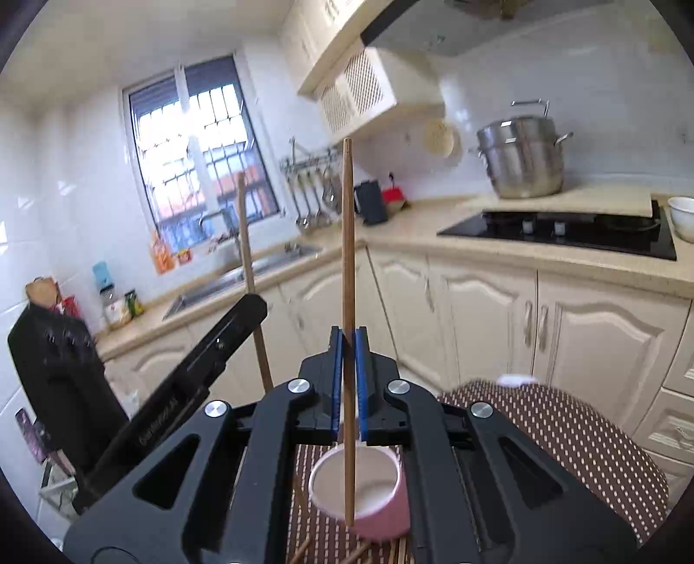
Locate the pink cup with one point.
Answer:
[382,516]

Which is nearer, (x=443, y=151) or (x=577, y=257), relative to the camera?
(x=577, y=257)

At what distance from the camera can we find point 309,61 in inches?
45.95

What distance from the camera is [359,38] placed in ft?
3.037

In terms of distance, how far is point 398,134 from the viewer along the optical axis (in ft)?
4.817

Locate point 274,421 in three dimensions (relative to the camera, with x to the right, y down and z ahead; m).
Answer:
(-0.020, 0.041, 0.062)

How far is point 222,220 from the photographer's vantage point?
4.423 ft

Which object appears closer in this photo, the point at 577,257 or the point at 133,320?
the point at 577,257

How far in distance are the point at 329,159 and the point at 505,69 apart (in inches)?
47.18

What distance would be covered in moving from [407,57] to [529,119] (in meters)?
0.742

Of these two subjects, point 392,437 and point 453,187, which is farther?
point 453,187

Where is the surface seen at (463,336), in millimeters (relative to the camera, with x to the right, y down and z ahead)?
(395, 233, 849)

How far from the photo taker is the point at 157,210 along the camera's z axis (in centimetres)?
132.5

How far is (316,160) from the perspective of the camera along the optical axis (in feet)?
5.247

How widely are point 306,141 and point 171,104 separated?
3.286 ft

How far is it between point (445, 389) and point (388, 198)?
3.659 ft

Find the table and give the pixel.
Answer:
[564,434]

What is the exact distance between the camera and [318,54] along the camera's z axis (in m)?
1.076

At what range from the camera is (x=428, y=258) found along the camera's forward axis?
867 mm
